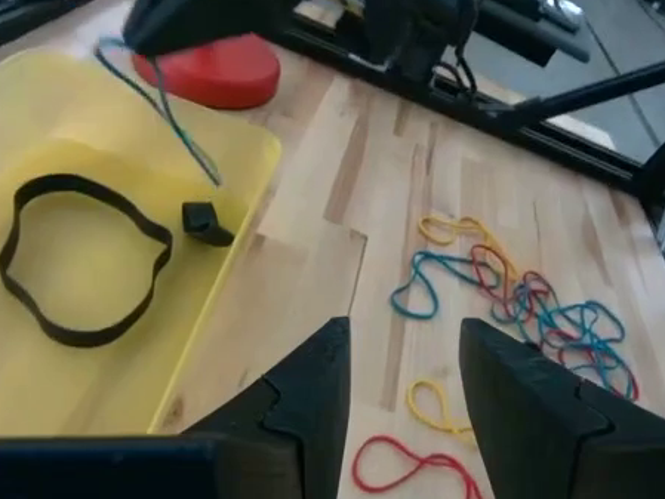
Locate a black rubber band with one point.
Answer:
(80, 258)

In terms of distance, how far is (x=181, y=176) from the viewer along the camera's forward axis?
395mm

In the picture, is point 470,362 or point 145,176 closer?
point 470,362

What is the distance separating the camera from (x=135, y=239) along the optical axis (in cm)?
33.9

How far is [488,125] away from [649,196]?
249 millimetres

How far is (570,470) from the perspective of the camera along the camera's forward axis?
58mm

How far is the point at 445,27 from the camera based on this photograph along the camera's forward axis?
21.88 inches

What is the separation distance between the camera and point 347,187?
18.00 inches

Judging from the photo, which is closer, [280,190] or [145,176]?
[145,176]

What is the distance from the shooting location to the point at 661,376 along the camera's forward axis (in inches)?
16.10

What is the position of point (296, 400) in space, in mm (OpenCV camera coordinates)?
(-5, 21, 67)

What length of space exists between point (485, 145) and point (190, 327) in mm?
446

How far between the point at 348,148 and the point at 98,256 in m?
0.270

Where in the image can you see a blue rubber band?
(171, 119)

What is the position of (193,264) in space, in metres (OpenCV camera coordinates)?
(-0.096, 0.010, 0.340)

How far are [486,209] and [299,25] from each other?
0.346 metres

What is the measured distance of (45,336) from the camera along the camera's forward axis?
0.277m

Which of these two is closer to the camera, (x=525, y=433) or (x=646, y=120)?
(x=525, y=433)

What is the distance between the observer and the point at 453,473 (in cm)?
29.3
